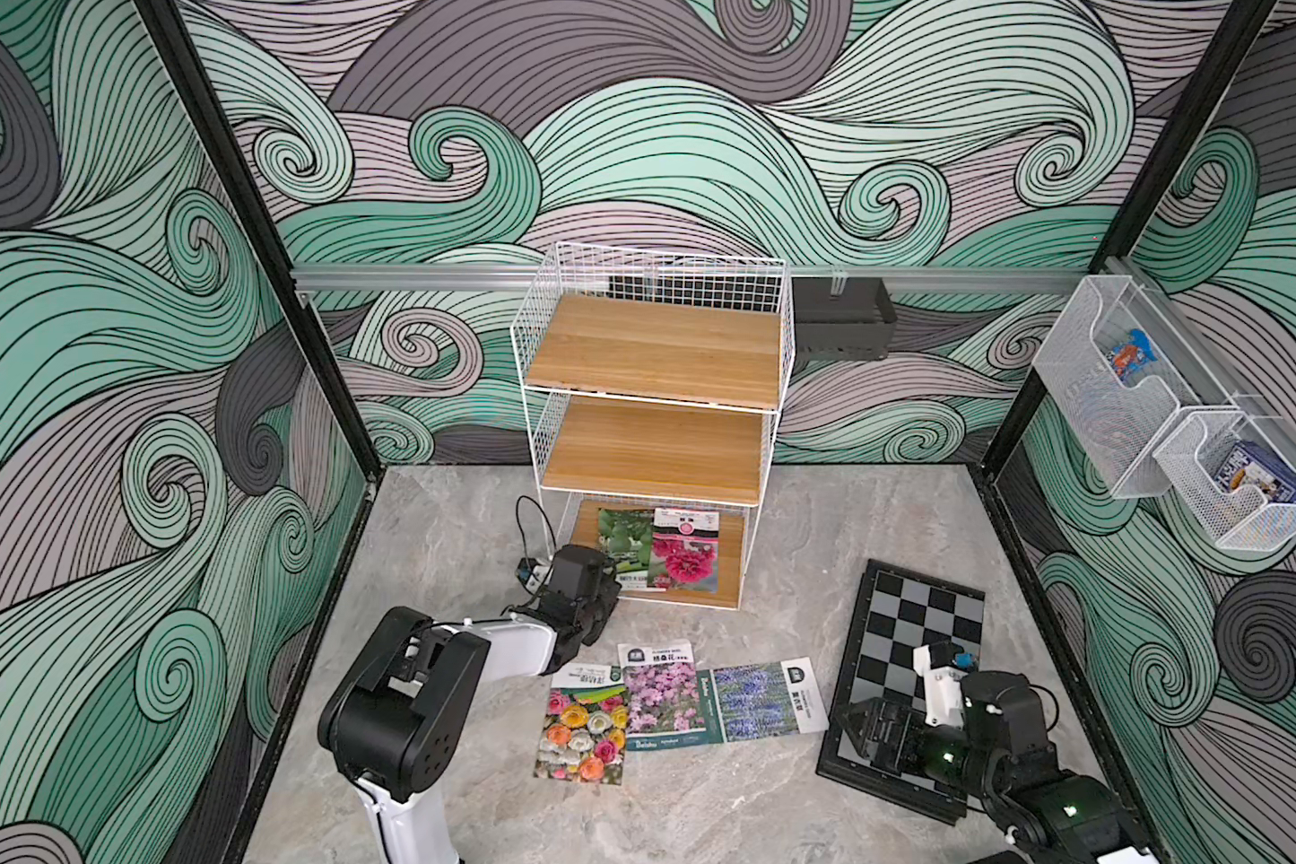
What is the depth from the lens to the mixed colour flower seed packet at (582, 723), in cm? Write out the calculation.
Actual size: about 11.8 cm
Edges: (539, 722), (625, 724)
Apparent size = sqrt((625 - 539)^2 + (724 - 722)^2) = 86 px
Focal length: about 650 px
Distance = focal length * actual size / apparent size = 650 * 11.8 / 86 = 89.2 cm
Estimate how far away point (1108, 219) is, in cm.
92.0
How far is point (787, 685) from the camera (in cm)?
94.9
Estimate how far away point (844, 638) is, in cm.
100.0
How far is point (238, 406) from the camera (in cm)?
89.0
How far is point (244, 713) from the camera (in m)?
0.898
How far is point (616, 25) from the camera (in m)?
0.741
